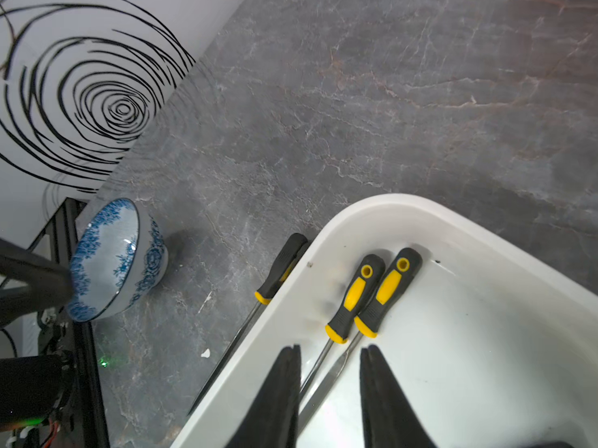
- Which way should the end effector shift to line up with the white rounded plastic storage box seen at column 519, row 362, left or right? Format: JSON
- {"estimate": "right"}
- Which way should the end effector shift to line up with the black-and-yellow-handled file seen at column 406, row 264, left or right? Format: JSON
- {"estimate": "right"}
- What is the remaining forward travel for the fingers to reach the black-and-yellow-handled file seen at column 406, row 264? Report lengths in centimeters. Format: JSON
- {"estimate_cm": 8.4}
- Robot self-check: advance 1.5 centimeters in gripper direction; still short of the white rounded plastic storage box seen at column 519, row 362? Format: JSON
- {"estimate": true}
